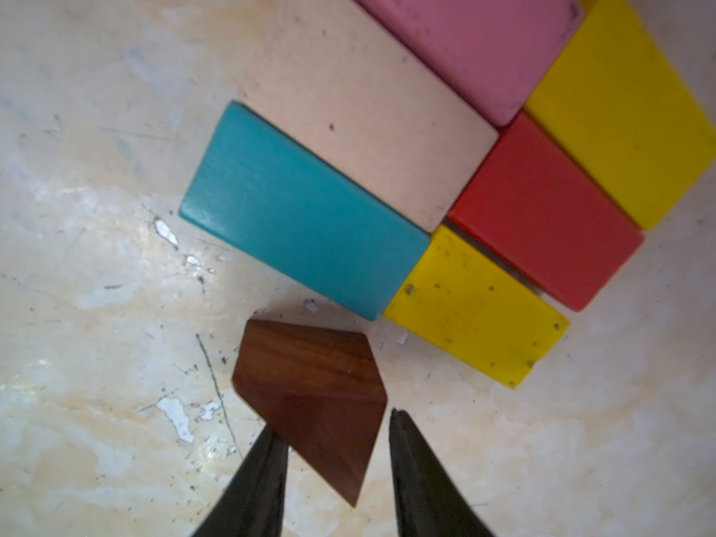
How far does the spot at pixel 473,160 lie from the point of view of this shot (centimetres)? Digits only.
8.2
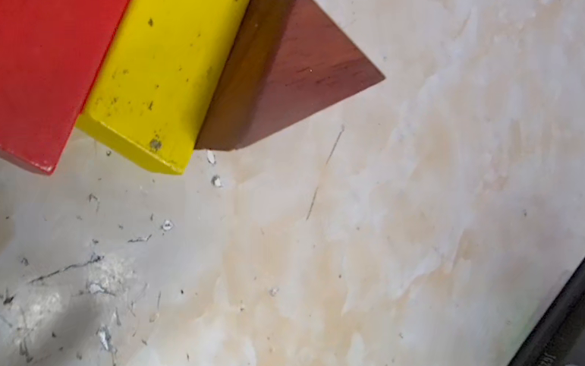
How far does the spot at pixel 409,274 lie from the point of view of this shot (centimetres)? Digits only.
23.3
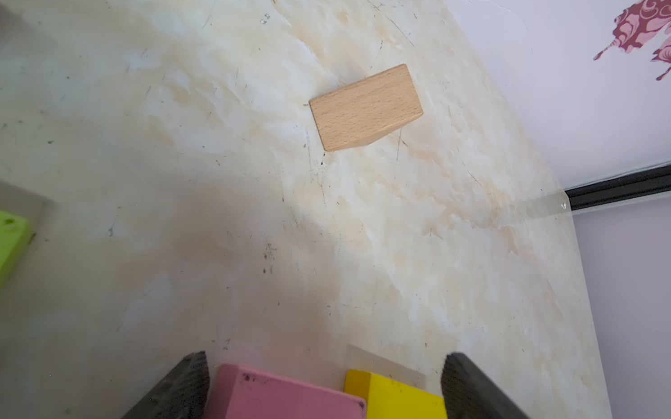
How far does the spot at pixel 666,376 lie from the point of view of this shot (centimetres)? Digits only.
46.0
